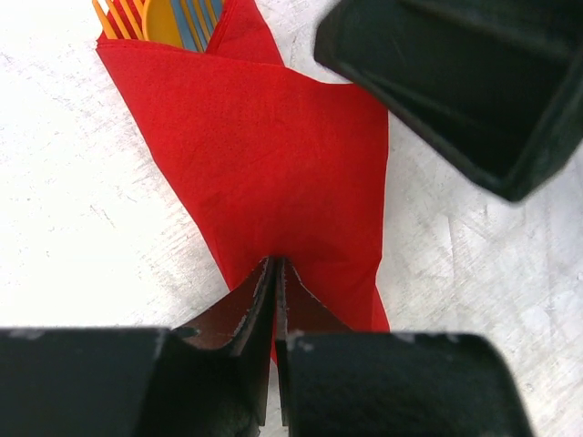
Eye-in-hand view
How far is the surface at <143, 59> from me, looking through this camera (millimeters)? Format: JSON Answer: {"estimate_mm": 142}
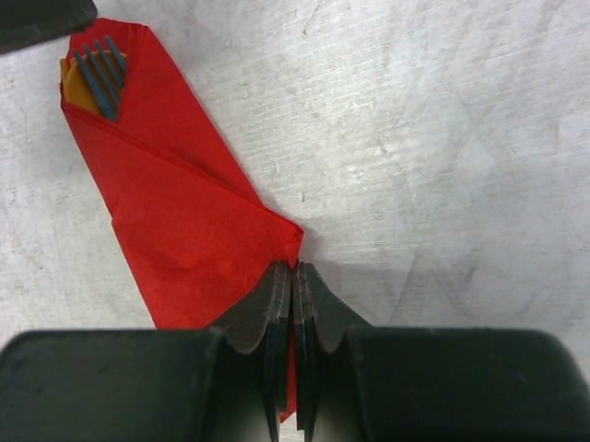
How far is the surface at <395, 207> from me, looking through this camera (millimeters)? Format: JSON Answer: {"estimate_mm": 145}
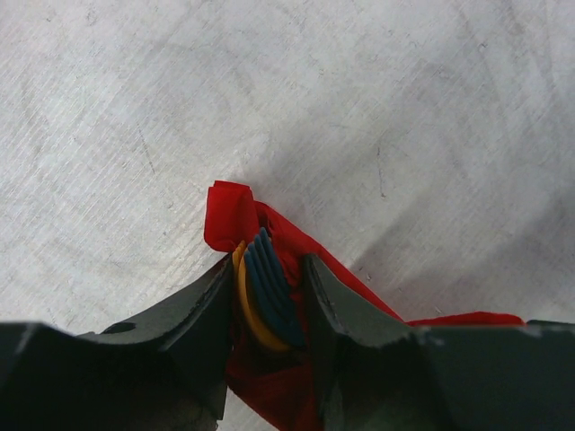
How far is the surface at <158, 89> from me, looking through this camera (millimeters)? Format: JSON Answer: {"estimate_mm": 147}
